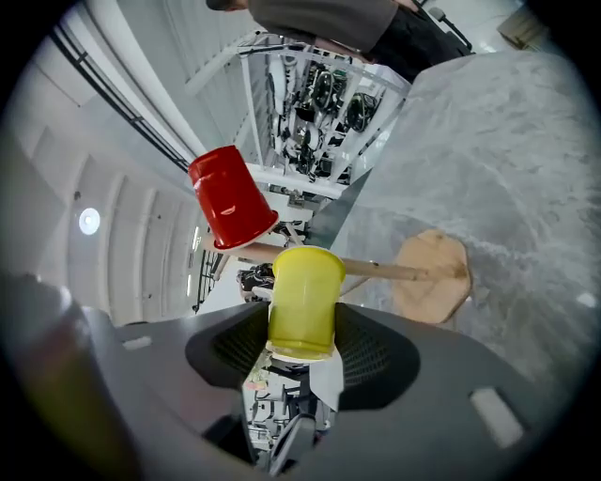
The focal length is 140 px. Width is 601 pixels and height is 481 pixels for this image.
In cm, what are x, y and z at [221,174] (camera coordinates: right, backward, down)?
(-6.5, -10.1, -5.0)

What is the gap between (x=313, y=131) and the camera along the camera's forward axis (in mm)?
1475

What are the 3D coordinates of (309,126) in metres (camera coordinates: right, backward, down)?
(0.097, -1.456, -1.310)

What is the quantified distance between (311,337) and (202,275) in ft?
19.528

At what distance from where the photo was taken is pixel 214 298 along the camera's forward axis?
3022mm

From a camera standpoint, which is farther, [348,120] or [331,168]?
[331,168]

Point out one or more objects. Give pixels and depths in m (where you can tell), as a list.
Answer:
- red cup [230,196]: 0.106 m
- yellow cup [302,291]
- stem [385,272]: 0.177 m

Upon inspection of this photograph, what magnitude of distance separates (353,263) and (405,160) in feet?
1.039

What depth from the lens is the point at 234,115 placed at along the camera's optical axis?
2.446 m

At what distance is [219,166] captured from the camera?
3.92 inches

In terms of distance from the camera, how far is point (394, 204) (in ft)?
1.030

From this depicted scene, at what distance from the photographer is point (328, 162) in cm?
269.8

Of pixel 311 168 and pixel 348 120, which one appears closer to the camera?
pixel 348 120

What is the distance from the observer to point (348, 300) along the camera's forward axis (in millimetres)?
439

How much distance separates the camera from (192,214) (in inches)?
243.59

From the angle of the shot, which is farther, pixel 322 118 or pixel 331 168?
pixel 331 168

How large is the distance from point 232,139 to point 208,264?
4.380 meters

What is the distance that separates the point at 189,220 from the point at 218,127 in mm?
5763
